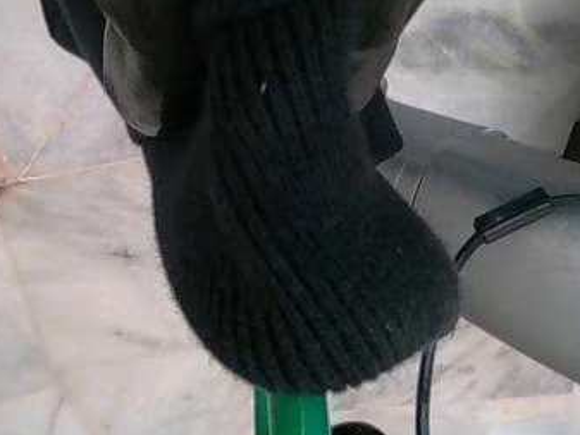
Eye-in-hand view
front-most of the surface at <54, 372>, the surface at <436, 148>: The surface at <436, 148>
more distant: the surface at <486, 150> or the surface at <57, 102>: The surface at <57, 102>
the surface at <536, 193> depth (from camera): 284 millimeters
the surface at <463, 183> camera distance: 304 millimeters
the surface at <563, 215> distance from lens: 280 millimeters
